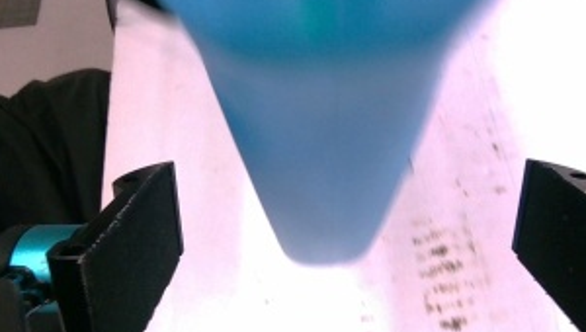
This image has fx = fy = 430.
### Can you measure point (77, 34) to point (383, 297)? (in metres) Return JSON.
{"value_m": 1.347}

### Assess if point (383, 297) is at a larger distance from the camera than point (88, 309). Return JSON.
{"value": true}

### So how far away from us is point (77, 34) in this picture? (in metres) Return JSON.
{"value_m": 1.303}

